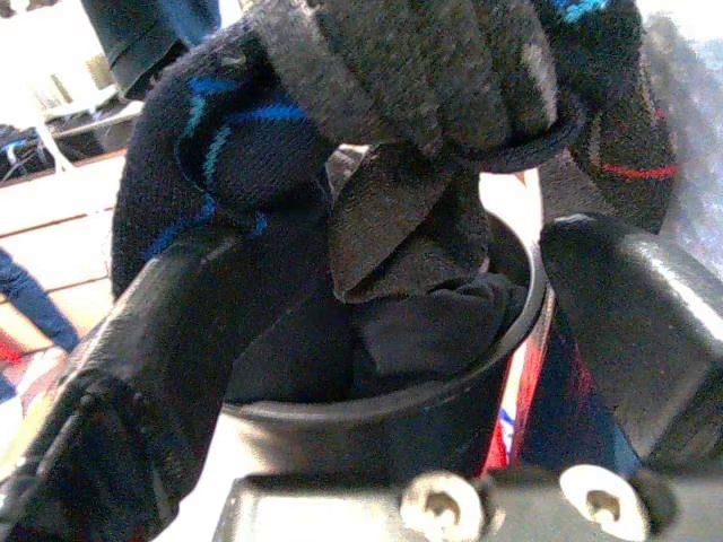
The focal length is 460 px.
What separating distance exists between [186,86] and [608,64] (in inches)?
2.83

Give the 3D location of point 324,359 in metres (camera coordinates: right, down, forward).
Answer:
(-0.016, 0.044, 0.214)

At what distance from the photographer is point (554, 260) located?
0.314ft

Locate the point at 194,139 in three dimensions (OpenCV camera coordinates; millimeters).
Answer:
(-28, -22, 79)

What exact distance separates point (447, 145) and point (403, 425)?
0.562 ft

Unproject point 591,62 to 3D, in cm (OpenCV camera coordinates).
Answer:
(4.0, -3.5, 7.9)

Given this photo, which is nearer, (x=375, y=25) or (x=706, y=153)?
(x=375, y=25)

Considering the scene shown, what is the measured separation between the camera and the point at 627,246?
7.4 centimetres

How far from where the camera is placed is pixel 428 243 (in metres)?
0.13

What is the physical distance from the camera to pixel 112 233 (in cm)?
8.5

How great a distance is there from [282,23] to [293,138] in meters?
0.02

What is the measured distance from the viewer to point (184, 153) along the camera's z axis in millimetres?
80

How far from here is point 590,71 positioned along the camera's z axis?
0.261 feet

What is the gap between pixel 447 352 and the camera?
22.0cm

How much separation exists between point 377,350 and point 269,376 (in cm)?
5.1

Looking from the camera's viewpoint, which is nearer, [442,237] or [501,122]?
[501,122]

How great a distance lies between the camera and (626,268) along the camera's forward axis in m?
0.07

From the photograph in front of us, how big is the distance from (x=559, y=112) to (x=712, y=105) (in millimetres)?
43

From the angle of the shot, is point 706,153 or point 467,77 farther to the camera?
point 706,153

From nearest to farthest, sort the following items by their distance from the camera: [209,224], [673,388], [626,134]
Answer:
[673,388] → [209,224] → [626,134]

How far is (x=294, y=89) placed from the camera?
0.230 ft

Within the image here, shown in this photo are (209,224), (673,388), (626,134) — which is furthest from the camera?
(626,134)
